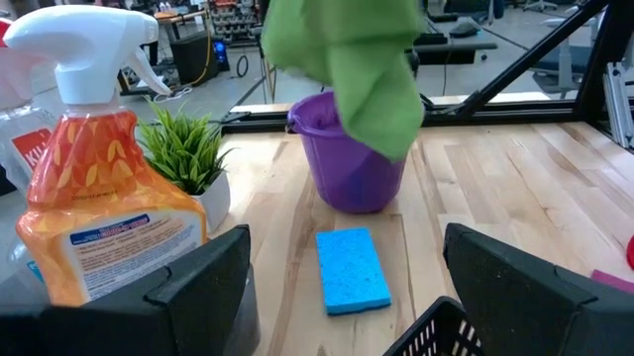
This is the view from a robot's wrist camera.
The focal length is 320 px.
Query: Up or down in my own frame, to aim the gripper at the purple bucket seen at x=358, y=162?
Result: down
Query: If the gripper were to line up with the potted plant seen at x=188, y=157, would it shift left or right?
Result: left
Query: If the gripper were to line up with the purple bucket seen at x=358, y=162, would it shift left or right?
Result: right
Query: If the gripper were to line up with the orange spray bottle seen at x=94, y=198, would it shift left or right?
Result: left
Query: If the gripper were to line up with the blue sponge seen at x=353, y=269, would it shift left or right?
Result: right
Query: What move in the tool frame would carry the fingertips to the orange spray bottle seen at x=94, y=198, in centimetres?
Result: 15.2 left, 2.3 down, 8.7 forward
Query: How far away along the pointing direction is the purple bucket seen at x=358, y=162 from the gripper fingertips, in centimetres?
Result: 24.9
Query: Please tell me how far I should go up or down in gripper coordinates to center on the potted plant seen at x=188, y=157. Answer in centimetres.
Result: 4.4 down
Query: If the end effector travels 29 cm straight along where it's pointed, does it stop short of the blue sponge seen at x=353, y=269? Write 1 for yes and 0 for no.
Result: 0
